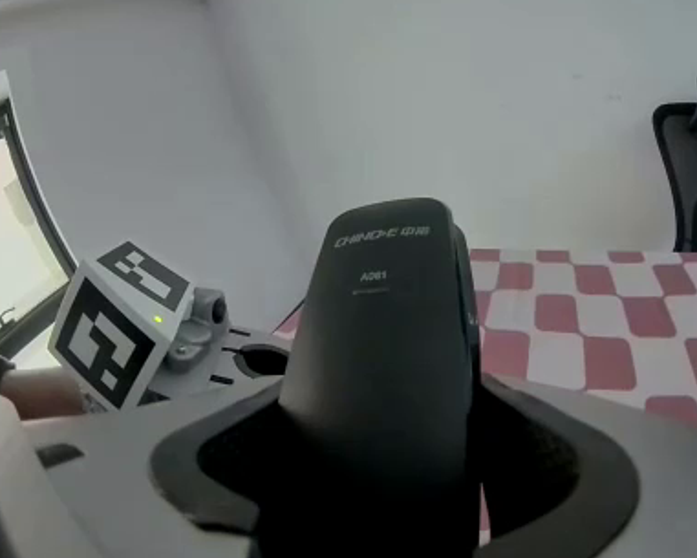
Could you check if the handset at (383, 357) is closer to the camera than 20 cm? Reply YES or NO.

YES

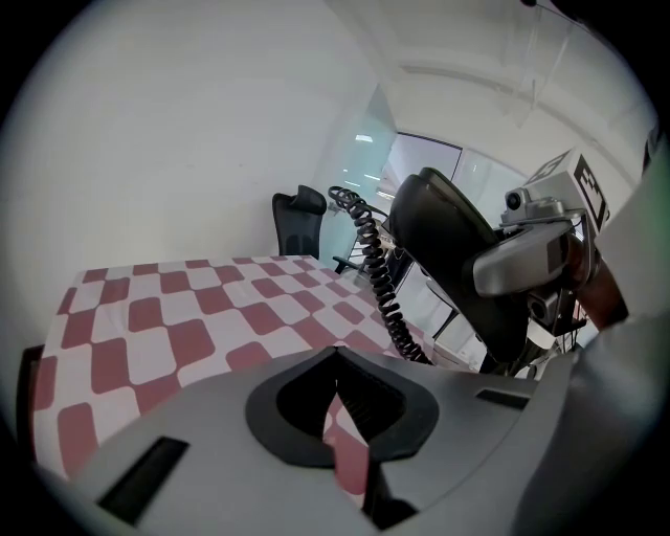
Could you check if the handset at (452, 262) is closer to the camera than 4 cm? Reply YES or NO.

NO

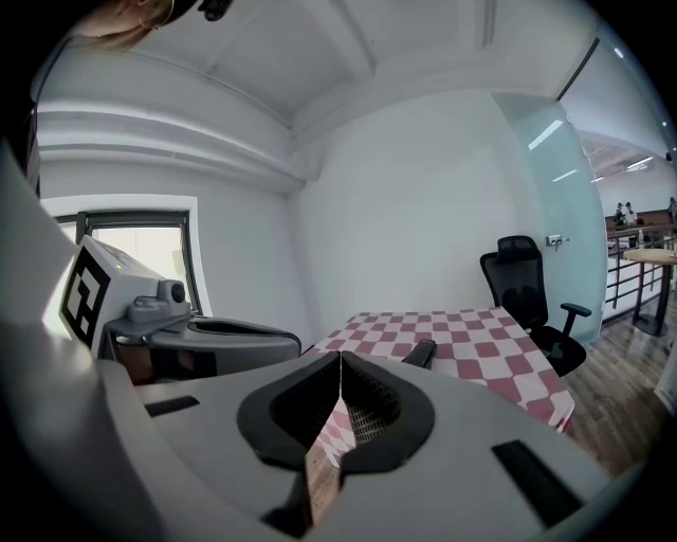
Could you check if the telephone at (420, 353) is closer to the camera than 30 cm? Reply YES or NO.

NO

